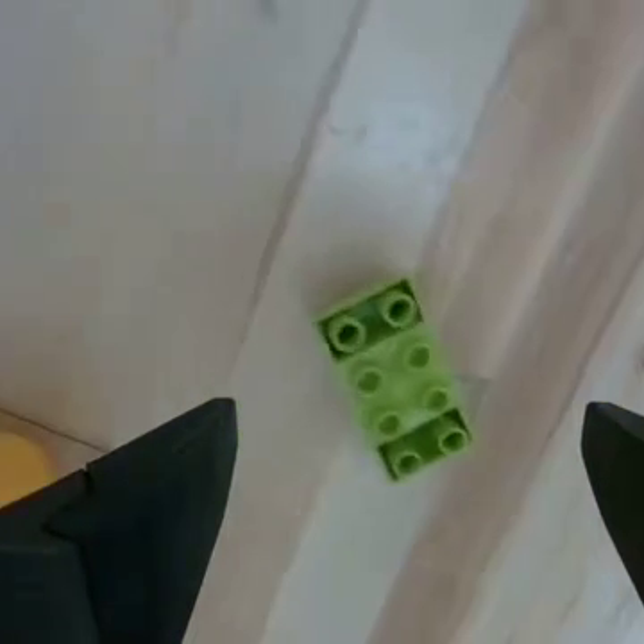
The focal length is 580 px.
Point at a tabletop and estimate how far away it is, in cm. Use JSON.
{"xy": [54, 197], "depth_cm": 15.6}
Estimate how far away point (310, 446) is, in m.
0.198
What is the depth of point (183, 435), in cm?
8.7
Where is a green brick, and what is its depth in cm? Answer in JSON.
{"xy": [396, 380], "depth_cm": 17.4}
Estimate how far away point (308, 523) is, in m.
0.208
